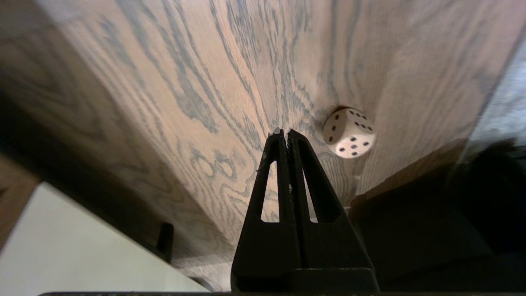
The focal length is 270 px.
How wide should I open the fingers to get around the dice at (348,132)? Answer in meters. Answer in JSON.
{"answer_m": 0.064}
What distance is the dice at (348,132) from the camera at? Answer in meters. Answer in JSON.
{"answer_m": 0.325}
